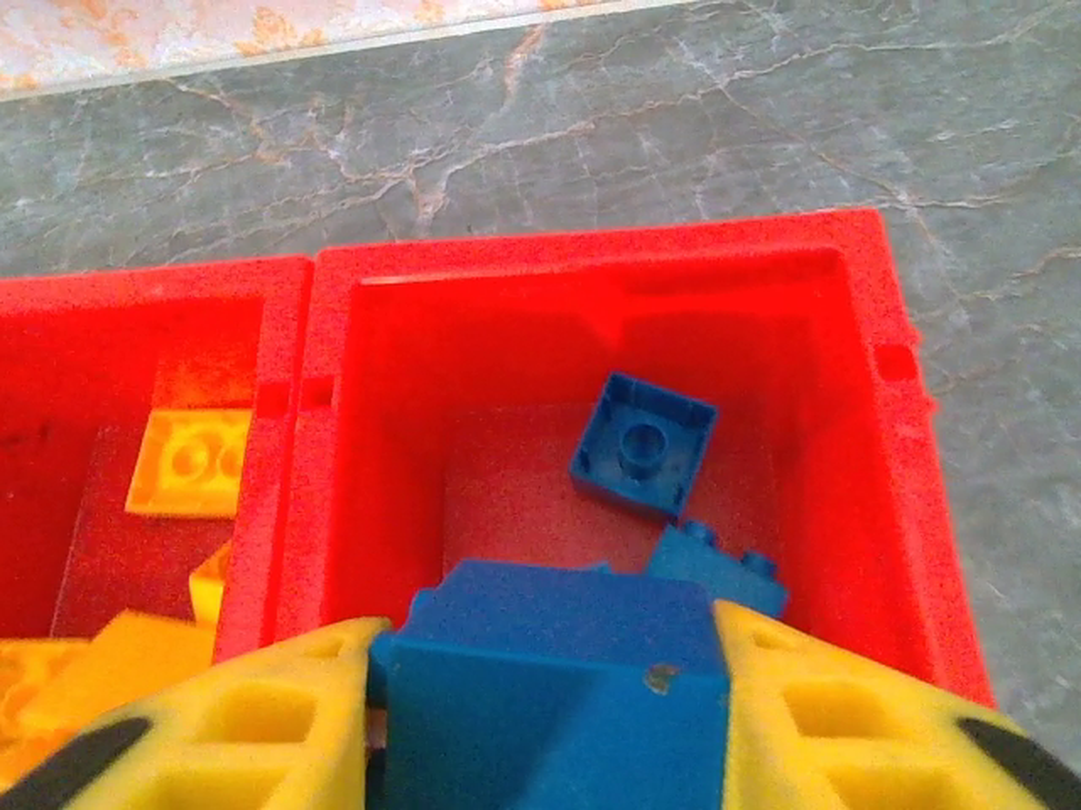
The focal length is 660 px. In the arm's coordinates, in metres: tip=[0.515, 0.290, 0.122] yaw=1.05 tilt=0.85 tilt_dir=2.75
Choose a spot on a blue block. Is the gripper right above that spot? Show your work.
Blue block: at (568, 691)
Spot straight below the gripper: (549, 647)
Gap right in the image: about 0.005 m
Gap up in the image: about -0.005 m
Image right, in the arm's axes = (cos(yaw), sin(yaw)) = (cos(1.05), sin(1.05)) = (0.498, 0.867)
Image up, in the arm's axes = (-sin(yaw), cos(yaw)) = (-0.867, 0.498)
Move = gap right * image right + gap up * image up = 0.005 * (0.498, 0.867) + (-0.005) * (-0.867, 0.498) = (0.007, 0.002) m
Target = tip + move = (0.515, 0.290) + (0.007, 0.002) = (0.522, 0.292) m
Distance to move = sqrt(0.007^2 + 0.002^2) = 0.007 m
Lined up (within 0.02 m)? 0.007 < 0.02, so yes
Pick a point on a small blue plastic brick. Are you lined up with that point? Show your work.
Small blue plastic brick: at (644, 442)
Spot straight below the gripper: (549, 647)
Gap right in the image: about 0.015 m
Gap up in the image: about 0.055 m
Image right, in the arm's axes = (cos(yaw), sin(yaw)) = (cos(1.05), sin(1.05)) = (0.498, 0.867)
Image up, in the arm's axes = (-sin(yaw), cos(yaw)) = (-0.867, 0.498)
Move = gap right * image right + gap up * image up = 0.015 * (0.498, 0.867) + 0.055 * (-0.867, 0.498) = (-0.040, 0.040) m
Target = tip + move = (0.515, 0.290) + (-0.040, 0.040) = (0.475, 0.330) m
Distance to move = sqrt((-0.040)^2 + 0.040^2) = 0.057 m
Lined up (within 0.02 m)? 0.057 >= 0.02, so no
